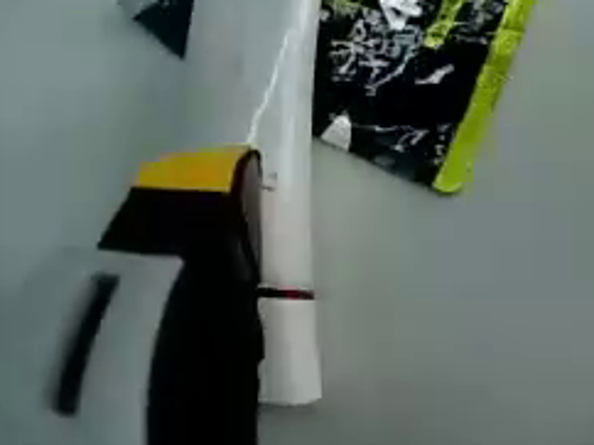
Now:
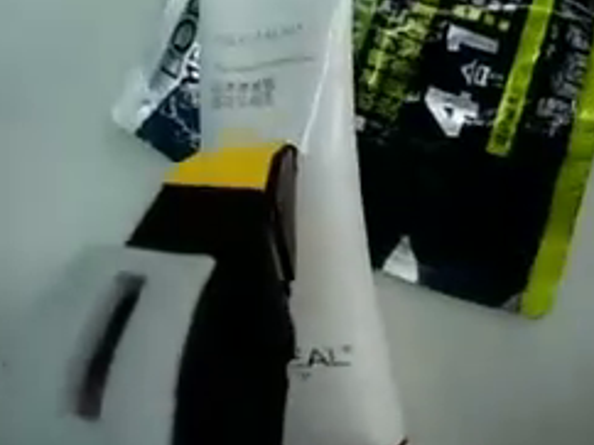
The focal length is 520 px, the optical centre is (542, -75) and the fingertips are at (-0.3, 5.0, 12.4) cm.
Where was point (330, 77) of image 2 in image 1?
out of view
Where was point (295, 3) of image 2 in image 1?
out of view
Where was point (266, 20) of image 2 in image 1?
out of view
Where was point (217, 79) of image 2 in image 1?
out of view
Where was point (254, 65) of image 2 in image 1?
out of view
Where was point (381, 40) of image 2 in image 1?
out of view
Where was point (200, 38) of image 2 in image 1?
out of view
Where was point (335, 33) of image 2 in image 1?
out of view
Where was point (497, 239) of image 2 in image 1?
[421, 123]
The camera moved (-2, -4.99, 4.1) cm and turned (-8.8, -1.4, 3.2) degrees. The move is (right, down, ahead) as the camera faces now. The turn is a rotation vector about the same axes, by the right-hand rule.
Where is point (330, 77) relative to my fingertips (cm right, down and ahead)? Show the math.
Match in image 1: out of view, so can't triangulate
Estimated depth ≈ 13.9 cm
Right of the camera ≈ -6.2 cm
Down from the camera ≈ 4.4 cm
Offset = (right, down, depth) - fingertips = (-6.2, 4.4, 13.9) - (-0.3, 5.0, 12.4) = (-5.9, -0.6, 1.5) cm
If I closed now, would that point be between the fingertips? no
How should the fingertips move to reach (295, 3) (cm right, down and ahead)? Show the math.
Match in image 1: out of view, so can't triangulate
Estimated depth ≈ 15.2 cm
Right of the camera ≈ -7.9 cm
Down from the camera ≈ 2.5 cm
Offset = (right, down, depth) - fingertips = (-7.9, 2.5, 15.2) - (-0.3, 5.0, 12.4) = (-7.6, -2.5, 2.8) cm
If I closed now, would that point be between the fingertips? no
